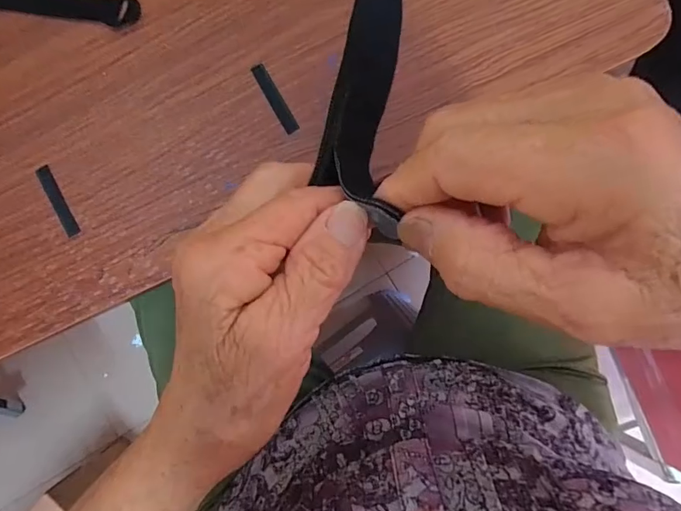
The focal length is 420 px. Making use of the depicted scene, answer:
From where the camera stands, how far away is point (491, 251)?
4.94 inches

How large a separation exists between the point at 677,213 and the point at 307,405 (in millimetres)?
298

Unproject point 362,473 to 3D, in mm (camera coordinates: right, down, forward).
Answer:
(11, 124, 244)

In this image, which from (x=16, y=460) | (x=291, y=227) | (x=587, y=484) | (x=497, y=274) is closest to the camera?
(x=497, y=274)

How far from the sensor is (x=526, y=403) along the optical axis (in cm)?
34.4

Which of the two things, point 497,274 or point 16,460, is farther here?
point 16,460

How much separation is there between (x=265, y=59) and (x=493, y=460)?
0.952ft

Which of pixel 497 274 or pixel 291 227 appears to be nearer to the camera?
pixel 497 274

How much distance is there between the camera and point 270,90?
0.973 feet

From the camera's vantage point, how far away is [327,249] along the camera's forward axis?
0.149 metres

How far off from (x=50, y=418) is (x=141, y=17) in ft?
3.362

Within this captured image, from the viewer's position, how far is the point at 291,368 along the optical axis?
0.134m

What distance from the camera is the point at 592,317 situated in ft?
0.382

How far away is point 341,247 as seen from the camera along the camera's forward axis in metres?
0.151

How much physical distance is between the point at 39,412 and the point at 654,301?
116.8cm

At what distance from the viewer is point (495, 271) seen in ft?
0.409

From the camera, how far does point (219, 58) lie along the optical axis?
29.8cm

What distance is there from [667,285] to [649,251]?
1.2 cm

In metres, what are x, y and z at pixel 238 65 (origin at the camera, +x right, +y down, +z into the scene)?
(-0.075, -0.136, 0.298)

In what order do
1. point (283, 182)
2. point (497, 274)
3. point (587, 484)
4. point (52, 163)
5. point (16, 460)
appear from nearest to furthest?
point (497, 274)
point (283, 182)
point (587, 484)
point (52, 163)
point (16, 460)

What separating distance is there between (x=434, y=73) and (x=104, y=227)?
0.825ft

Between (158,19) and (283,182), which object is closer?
(283,182)

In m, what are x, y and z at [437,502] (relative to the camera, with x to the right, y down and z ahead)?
(0.047, 0.123, 0.217)
